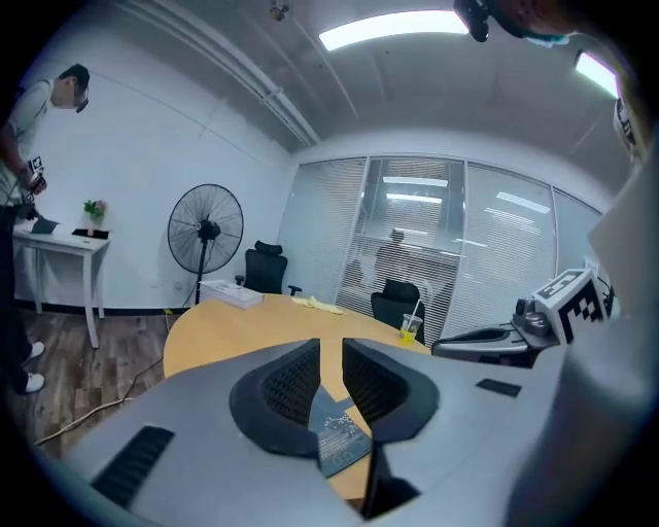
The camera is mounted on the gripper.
**How far does the camera sit from the point at (346, 120)?**
1.85 m.

**Find the distance between the point at (292, 197) and the camera.**
2.12 m.

**which of the point at (276, 297) and the point at (422, 325) does the camera see from farther away**
The point at (422, 325).

**Which is further into the scene, the point at (376, 210) or the point at (262, 195)?**
The point at (262, 195).

**Distance of the point at (455, 221) from the lens?**
1.19 m.

**Please estimate how far the point at (292, 197) lies from the point at (422, 325).**
2.20 m.

**Could you work out the distance between the point at (455, 221) and the point at (346, 120)?**
2.09 m.

